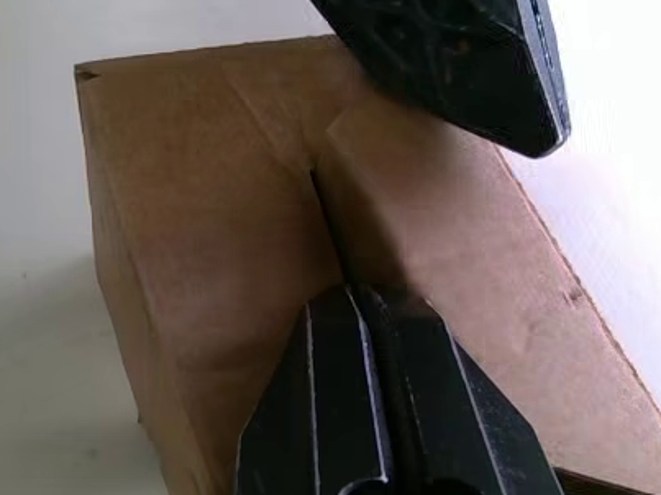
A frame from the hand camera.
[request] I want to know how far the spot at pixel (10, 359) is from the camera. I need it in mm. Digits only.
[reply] 135
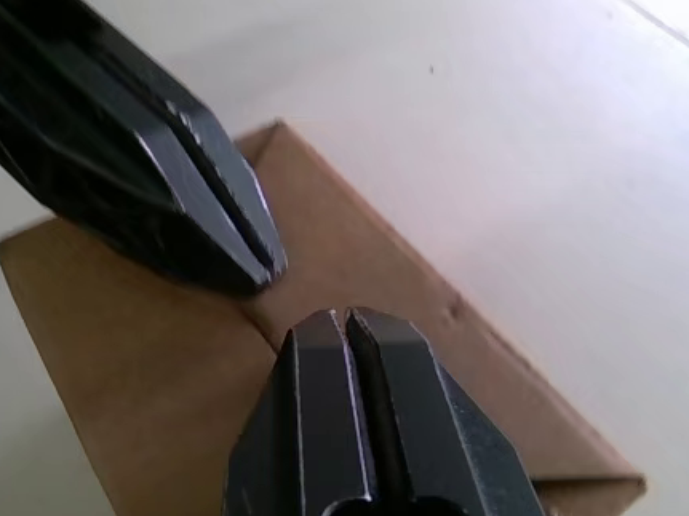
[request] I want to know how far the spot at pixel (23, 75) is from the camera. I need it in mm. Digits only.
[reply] 99
